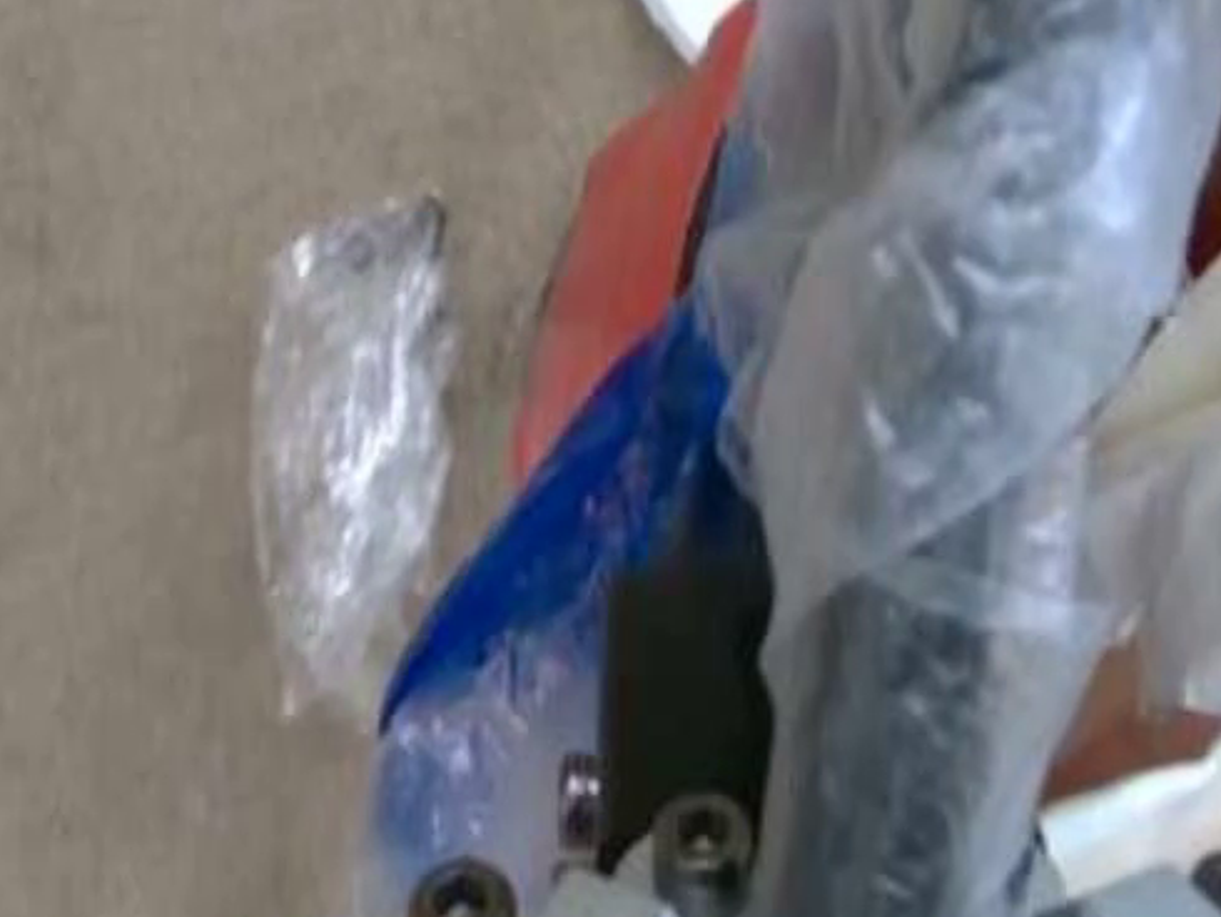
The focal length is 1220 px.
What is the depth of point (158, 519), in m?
0.425
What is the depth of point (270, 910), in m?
0.434
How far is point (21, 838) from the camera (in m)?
0.405
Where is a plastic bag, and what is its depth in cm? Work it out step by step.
Location: (352, 345)
Opposite edges: (255, 454), (449, 459)
Size in the image = √((449 − 255)² + (459 − 454)²) = 194 px
Actual size ≈ 6.7 cm
Depth = focal length × actual size ÷ size in the image = 1220 × 6.7 ÷ 194 = 42.1 cm
